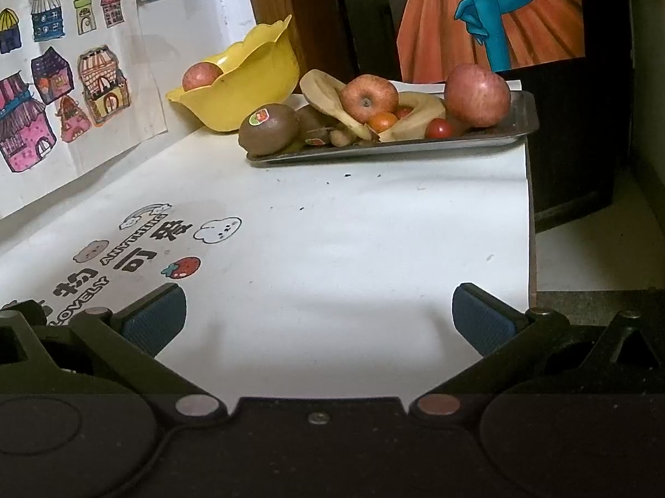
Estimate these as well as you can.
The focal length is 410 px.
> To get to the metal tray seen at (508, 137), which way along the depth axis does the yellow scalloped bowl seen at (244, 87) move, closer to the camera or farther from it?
closer
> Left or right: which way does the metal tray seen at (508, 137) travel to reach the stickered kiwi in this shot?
left
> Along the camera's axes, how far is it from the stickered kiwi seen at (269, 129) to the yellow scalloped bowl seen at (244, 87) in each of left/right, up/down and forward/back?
left: 1.9 inches, up: 2.9 inches, forward: 4.8 inches
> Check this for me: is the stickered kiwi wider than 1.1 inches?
yep
